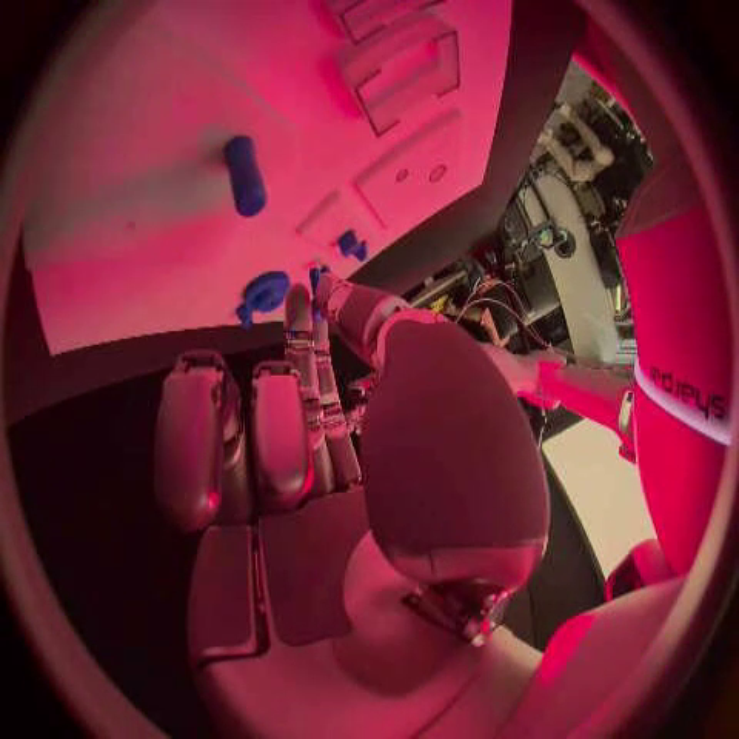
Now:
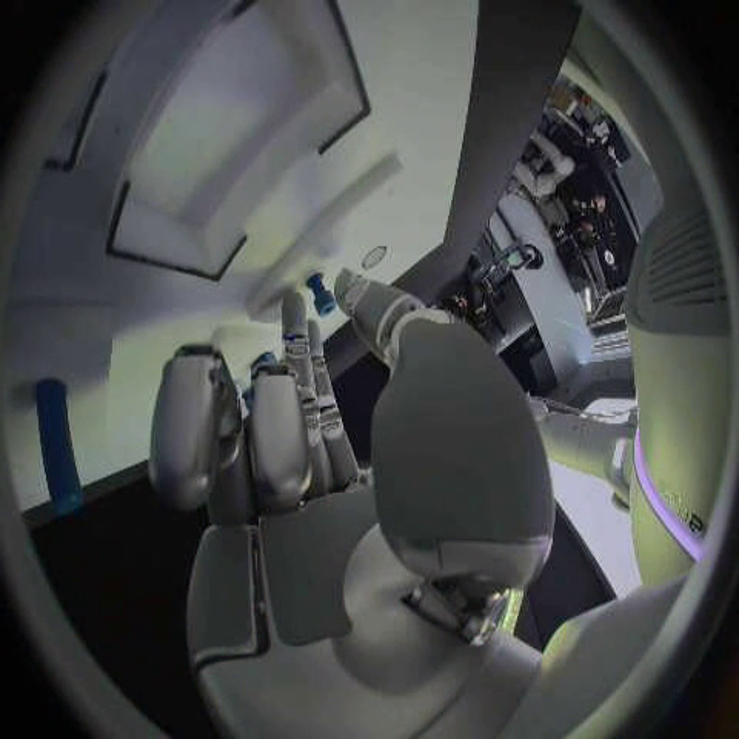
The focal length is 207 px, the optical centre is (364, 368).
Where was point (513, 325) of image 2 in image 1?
[541, 304]
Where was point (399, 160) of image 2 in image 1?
[460, 112]
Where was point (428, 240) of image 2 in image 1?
[471, 179]
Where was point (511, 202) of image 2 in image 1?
[549, 184]
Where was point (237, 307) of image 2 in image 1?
[354, 175]
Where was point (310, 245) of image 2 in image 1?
[406, 148]
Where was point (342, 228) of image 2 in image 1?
[424, 144]
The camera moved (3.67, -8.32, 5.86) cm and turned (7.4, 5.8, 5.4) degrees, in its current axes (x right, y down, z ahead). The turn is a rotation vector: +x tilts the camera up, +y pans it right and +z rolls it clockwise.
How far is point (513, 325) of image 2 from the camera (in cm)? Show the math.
Same point in image 1: (541, 304)
Lens distortion: too large to triangulate
Estimated depth ≈ 122.6 cm
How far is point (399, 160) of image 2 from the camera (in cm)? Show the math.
Same point in image 1: (460, 112)
Lens distortion: too large to triangulate
Estimated depth ≈ 8.7 cm
